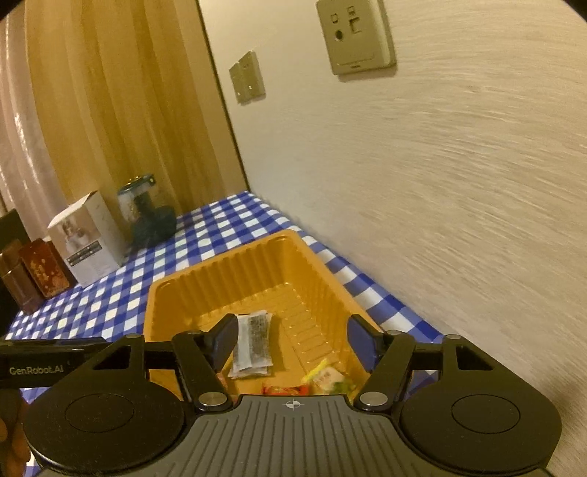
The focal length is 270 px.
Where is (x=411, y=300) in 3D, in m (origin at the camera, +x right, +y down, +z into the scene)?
(0.132, 0.052, 0.280)

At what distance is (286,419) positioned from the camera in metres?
0.051

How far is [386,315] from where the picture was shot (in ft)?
0.950

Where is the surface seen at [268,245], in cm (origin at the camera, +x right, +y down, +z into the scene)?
(-2.9, -1.0, 36.6)

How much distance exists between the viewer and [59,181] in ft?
1.712

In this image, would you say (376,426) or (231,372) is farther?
(231,372)

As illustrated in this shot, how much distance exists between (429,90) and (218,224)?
532 mm

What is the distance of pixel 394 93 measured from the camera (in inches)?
7.19

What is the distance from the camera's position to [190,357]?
0.247ft

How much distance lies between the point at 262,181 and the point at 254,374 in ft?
1.558

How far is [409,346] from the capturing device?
82mm

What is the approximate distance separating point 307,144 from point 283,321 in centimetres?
23.4

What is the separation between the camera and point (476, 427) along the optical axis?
0.040 meters

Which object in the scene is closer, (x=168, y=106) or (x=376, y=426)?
(x=376, y=426)

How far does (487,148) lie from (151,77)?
73.0 centimetres

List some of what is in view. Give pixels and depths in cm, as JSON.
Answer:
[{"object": "dark packet", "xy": [252, 341], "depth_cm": 27.4}, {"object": "red wrapper", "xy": [284, 389], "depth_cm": 23.4}, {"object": "tray", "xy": [220, 272], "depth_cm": 35.8}, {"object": "pale packet", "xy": [328, 377], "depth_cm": 23.0}]

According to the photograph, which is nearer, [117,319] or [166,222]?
[117,319]

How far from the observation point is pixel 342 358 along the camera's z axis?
9.83 inches
